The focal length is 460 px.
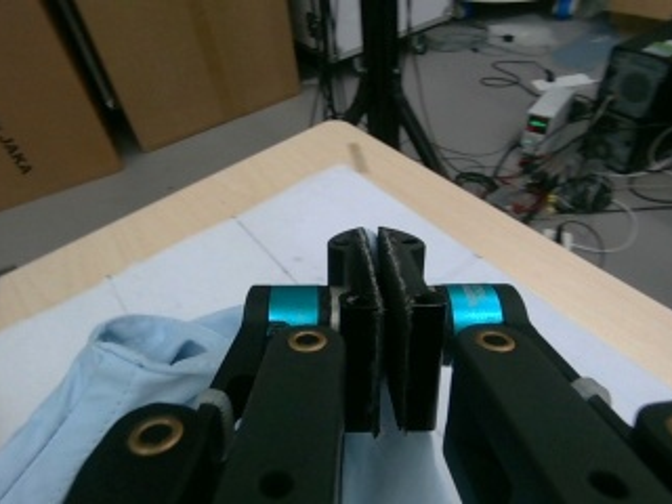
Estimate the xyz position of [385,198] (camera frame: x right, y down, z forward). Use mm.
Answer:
(48, -52, 446)

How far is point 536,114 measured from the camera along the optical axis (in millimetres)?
1478

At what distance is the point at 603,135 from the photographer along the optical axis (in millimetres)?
1430

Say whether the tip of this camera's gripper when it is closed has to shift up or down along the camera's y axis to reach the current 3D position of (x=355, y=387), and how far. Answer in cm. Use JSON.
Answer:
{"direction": "down", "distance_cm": 1.8}

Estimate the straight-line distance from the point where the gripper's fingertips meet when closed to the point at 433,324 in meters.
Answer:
0.035

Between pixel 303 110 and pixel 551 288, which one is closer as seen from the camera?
pixel 551 288

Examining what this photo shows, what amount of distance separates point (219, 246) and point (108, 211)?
134.1 cm

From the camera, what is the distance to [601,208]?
1.345 meters

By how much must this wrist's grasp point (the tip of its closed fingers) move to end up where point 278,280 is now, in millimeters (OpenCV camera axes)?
(-55, 18, 272)

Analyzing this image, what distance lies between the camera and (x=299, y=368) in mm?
65

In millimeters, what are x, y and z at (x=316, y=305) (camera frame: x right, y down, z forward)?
(-4, 10, 87)

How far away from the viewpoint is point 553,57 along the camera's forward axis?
2.069 metres

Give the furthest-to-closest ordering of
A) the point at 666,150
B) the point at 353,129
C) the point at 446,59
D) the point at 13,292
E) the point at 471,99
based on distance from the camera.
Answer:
the point at 446,59 → the point at 471,99 → the point at 666,150 → the point at 353,129 → the point at 13,292

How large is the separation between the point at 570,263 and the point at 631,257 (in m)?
1.006

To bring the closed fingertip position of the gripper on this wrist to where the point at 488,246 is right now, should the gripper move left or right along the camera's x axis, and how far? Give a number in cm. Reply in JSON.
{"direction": "right", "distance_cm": 13.0}

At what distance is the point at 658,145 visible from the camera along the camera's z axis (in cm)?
138.4

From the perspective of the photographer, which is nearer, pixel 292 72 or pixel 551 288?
pixel 551 288

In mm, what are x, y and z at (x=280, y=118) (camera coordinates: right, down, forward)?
(-233, -555, 1894)

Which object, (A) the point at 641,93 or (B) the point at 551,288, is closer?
(B) the point at 551,288

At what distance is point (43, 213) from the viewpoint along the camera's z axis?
158.7 centimetres

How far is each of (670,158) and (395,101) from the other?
87.9 centimetres

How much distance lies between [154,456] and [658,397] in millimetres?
328

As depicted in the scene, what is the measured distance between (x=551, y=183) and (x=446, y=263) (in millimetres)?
1202

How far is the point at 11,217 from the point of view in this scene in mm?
1591

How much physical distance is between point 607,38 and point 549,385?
2.637 metres

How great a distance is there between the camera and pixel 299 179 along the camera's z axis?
513 mm

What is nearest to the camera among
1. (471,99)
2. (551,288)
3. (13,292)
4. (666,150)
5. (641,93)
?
(551,288)
